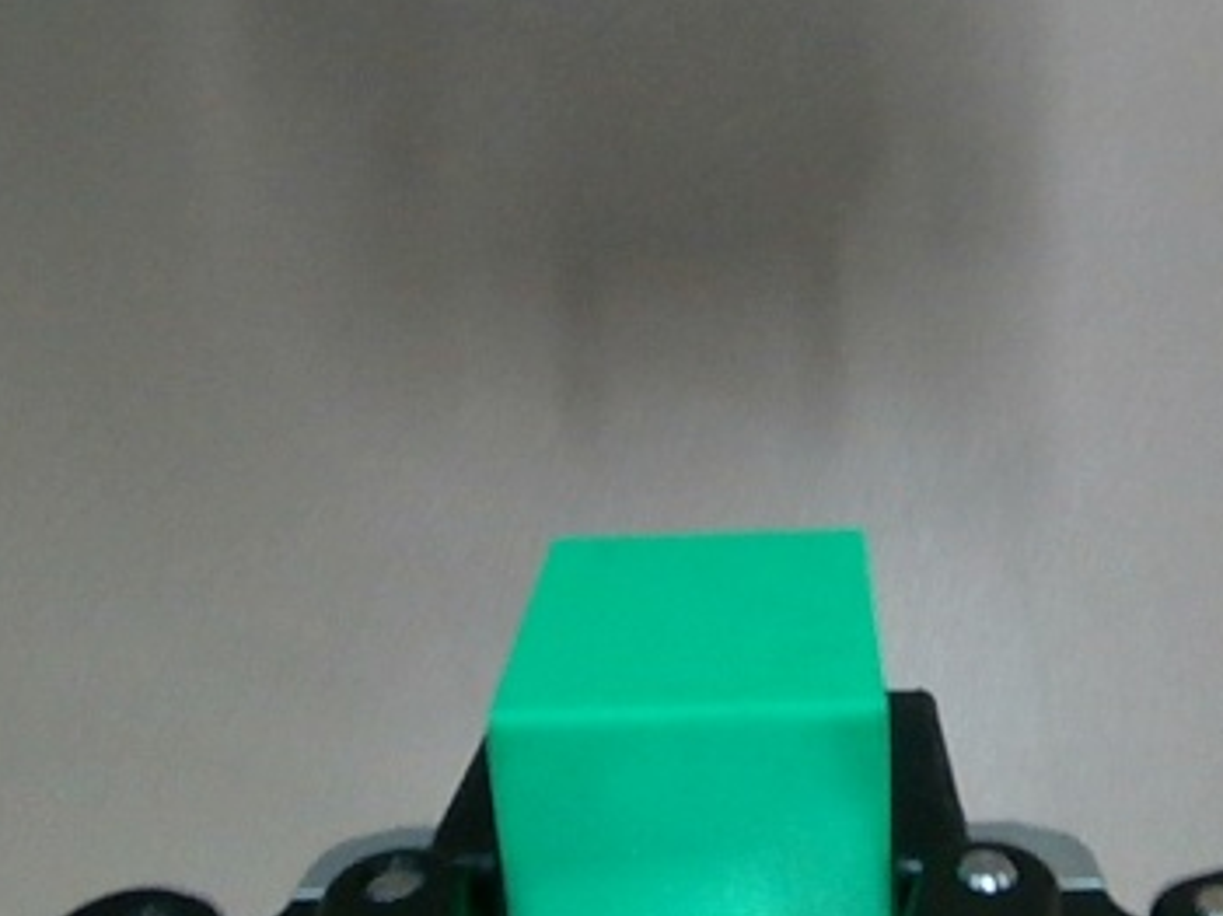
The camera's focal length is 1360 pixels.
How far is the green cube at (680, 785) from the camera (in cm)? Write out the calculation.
Actual span ~ 3.6 cm
Endpoints: (492, 792), (890, 779)
Span in the image = sqrt((890 - 492)**2 + (792 - 779)**2) = 398 px
Distance = focal length * actual span / span in the image = 1360 * 3.6 / 398 = 12.3 cm
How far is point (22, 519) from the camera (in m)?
0.247
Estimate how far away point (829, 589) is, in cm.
14.3
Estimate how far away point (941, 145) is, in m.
0.250
